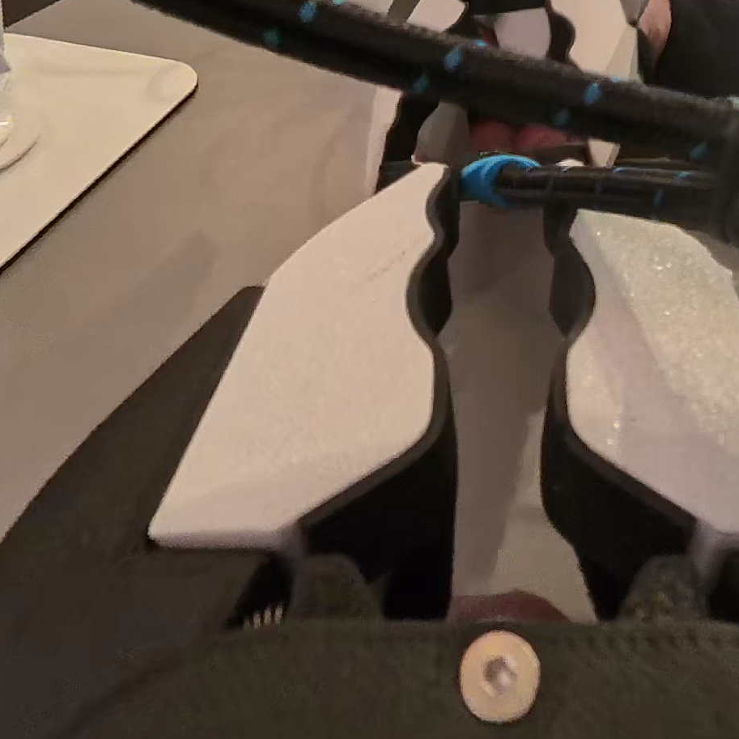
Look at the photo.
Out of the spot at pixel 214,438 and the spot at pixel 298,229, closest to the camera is the spot at pixel 214,438.
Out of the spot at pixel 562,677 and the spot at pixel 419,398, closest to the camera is the spot at pixel 562,677.
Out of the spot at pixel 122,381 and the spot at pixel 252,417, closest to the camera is the spot at pixel 252,417.
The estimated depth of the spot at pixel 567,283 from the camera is 98mm.
